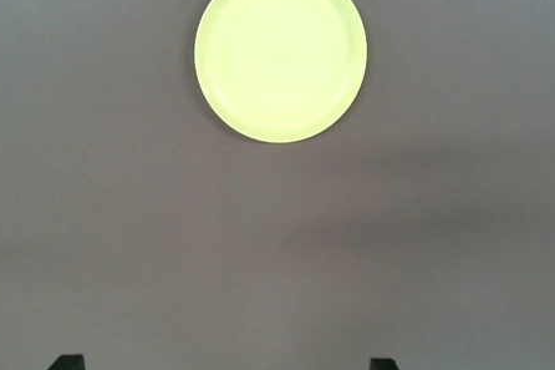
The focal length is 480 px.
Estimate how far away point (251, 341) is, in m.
0.622
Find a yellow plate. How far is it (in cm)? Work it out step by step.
Position in the image: (281, 51)
Edges: (194, 52), (366, 52)
Apparent size = 366 - 194 = 172 px
Actual size ≈ 18.5 cm
Depth = focal length · actual size / apparent size = 480 · 18.5 / 172 = 51.6 cm
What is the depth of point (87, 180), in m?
0.550
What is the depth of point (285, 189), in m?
0.569
